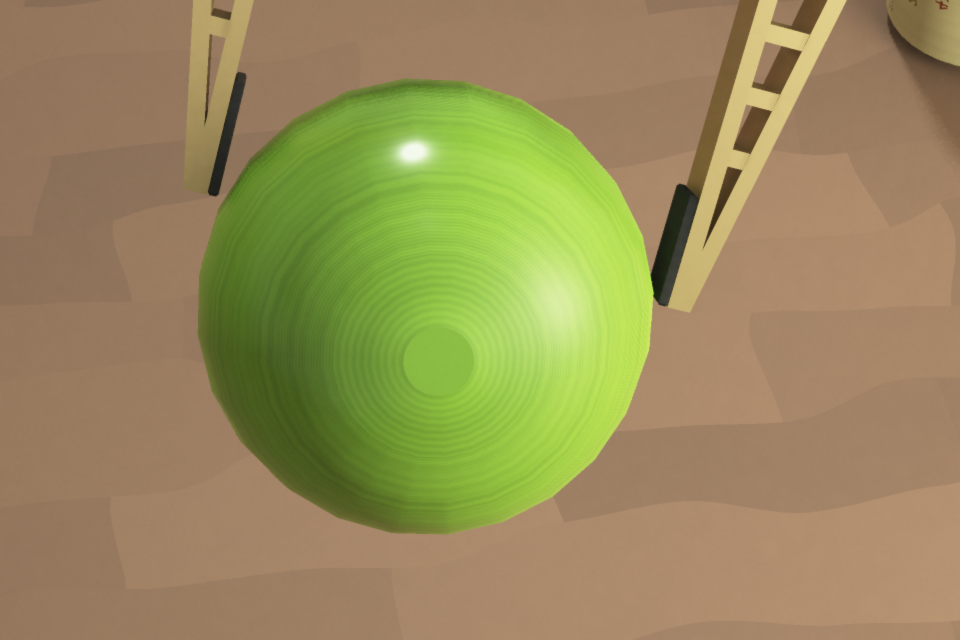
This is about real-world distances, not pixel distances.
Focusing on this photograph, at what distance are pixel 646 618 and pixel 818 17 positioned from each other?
0.882 feet

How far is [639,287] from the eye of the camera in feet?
1.188

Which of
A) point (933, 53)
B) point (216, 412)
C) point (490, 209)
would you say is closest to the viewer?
point (490, 209)

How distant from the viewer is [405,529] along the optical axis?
1.206 feet

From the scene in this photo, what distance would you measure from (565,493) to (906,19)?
23.0 cm

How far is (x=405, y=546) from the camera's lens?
2.029 ft

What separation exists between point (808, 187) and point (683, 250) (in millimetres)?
340

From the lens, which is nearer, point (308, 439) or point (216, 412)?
point (308, 439)

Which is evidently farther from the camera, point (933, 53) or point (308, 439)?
point (933, 53)

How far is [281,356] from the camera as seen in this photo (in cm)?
34.5

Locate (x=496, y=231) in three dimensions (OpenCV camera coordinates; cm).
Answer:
(0.3, -1.4, 34.2)

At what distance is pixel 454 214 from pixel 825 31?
7.9cm

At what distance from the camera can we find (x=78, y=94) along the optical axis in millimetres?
755

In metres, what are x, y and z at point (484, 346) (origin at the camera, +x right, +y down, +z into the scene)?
(0.001, 0.004, 0.341)

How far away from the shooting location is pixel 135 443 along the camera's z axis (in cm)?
64.9

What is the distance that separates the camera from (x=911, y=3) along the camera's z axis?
0.731 metres

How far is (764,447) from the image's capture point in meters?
0.636

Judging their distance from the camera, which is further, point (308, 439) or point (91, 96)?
point (91, 96)

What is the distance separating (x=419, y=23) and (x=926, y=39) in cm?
18.4

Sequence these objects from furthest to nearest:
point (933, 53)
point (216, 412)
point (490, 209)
point (933, 53) > point (216, 412) > point (490, 209)

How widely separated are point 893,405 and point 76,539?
25.3 cm

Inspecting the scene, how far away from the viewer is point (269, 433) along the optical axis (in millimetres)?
355

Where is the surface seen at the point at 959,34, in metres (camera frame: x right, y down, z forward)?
(0.166, -0.099, 0.724)
